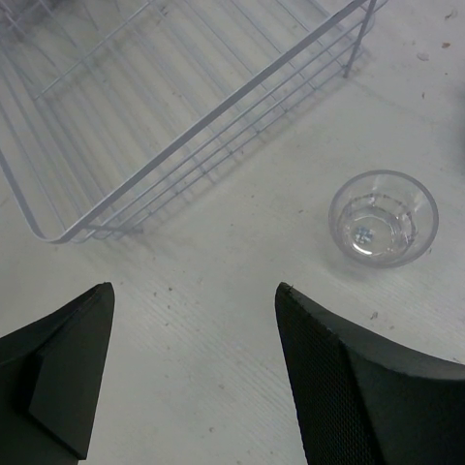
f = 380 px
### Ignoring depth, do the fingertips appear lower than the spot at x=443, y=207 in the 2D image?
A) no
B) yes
B) yes

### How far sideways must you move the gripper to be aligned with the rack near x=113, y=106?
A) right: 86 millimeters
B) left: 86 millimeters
B) left: 86 millimeters

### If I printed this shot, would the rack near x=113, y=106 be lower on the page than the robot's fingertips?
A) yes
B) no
B) no

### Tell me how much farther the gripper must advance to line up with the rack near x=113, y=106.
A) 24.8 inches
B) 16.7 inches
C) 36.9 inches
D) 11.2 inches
D) 11.2 inches

